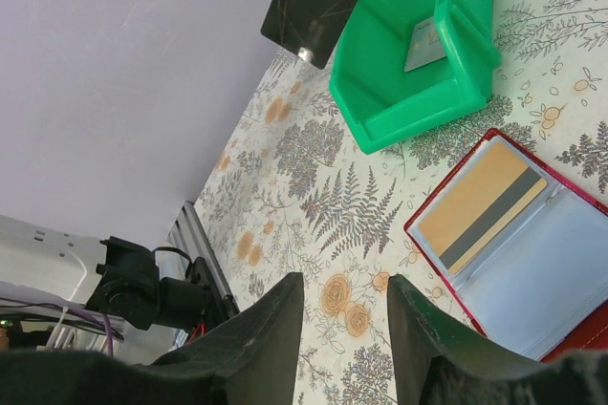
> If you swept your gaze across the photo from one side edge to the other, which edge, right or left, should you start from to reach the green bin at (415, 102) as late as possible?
Left.
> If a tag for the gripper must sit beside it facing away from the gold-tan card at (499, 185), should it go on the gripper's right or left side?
Left.
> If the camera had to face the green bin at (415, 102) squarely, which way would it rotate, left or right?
Right.
